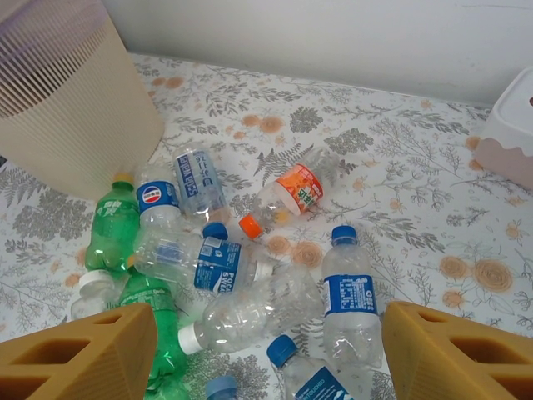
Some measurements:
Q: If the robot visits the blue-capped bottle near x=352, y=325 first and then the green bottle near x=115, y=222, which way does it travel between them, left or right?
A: Left
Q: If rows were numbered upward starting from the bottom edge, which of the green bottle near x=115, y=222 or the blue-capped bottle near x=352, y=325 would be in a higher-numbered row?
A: The green bottle
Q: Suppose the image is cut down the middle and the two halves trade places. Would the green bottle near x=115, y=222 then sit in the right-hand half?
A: Yes
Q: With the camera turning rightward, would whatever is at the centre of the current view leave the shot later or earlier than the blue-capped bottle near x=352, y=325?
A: Earlier
